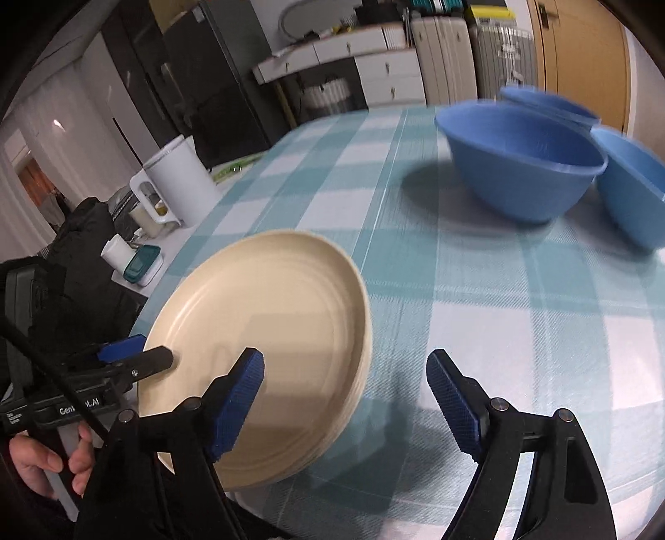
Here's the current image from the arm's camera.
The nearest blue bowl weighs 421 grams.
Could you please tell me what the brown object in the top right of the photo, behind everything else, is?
A wooden door
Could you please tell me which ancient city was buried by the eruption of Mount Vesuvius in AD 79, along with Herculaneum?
Pompeii
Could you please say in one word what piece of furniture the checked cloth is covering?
Table
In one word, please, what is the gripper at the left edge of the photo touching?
Plate
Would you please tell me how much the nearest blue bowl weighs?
The nearest blue bowl weighs 421 grams.
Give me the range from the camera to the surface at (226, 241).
About 30.4 cm.
